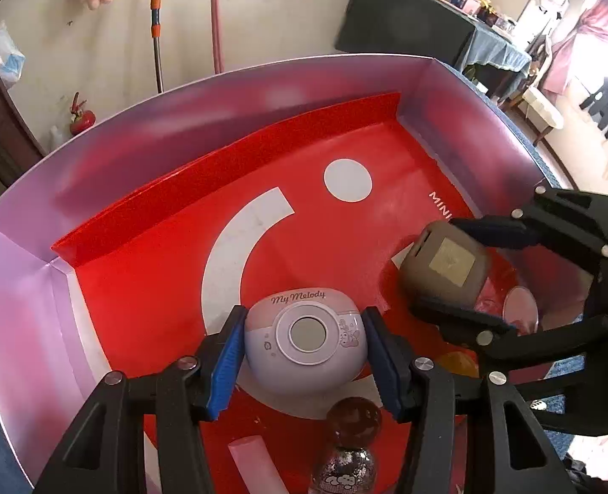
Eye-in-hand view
<question>Compare the depth of point column 170, row 379 and the pink disc @ column 520, row 310. Which is farther? Answer in JSON.</question>
<answer>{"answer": "pink disc @ column 520, row 310"}</answer>
<question>Compare the depth of the pink-walled box @ column 137, row 145 and point column 187, row 172. Which is farther? Answer in JSON.</question>
<answer>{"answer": "point column 187, row 172"}</answer>
<question>Compare the depth of point column 188, row 74 and point column 161, row 125. Which is farther? Answer in JSON.</question>
<answer>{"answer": "point column 188, row 74"}</answer>
<question>Compare the depth of point column 337, row 210 and point column 146, row 134. Which is farther? Answer in JSON.</question>
<answer>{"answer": "point column 337, row 210"}</answer>
<question>What's the distance to point column 146, row 344 from the camera position in centimeters? Answer in JSON.</question>
<answer>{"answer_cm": 11.0}</answer>
<question>What's the as-the-crow-flies distance from the pink disc @ column 520, row 310 to the pink-walled box @ column 137, row 145 in centimeters? Answer in JSON.</question>
<answer>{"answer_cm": 22.0}</answer>
<question>What's the spatial distance between point column 170, row 379 and point column 337, row 210 in centimeters? Answer in JSON.</question>
<answer>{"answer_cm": 12.4}</answer>
